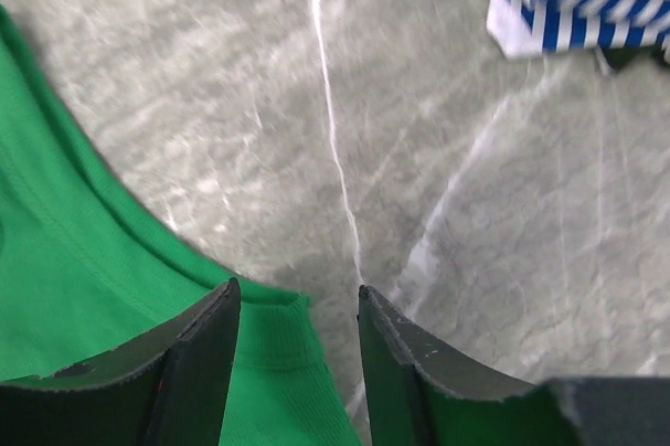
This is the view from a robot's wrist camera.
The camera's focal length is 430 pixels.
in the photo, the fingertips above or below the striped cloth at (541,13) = below
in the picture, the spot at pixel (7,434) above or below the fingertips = below
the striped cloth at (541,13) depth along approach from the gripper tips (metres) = 0.10
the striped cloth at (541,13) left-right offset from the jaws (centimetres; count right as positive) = +10
